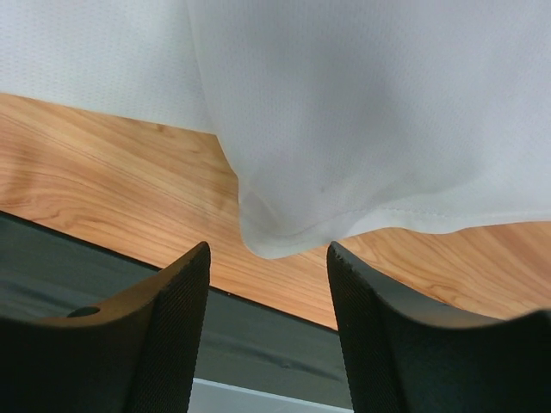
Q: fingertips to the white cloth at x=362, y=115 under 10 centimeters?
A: yes
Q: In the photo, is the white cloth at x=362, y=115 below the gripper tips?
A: no
